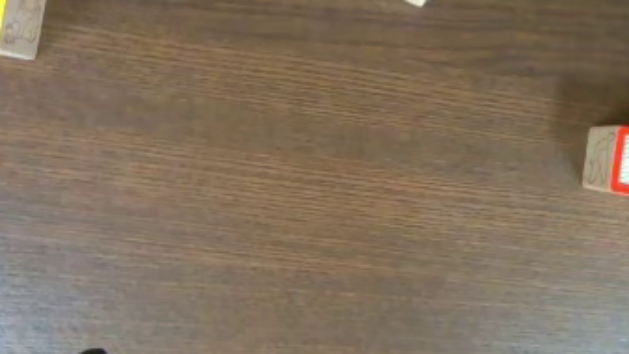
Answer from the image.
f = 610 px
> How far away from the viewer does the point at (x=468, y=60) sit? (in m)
0.274 m.
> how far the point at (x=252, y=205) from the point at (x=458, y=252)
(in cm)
9.7 cm.
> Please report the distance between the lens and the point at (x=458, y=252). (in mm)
278 mm.
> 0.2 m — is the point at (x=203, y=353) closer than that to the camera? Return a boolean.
False
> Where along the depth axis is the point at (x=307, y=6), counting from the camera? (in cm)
27.5 cm.
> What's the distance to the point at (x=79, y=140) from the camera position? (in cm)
28.2 cm.
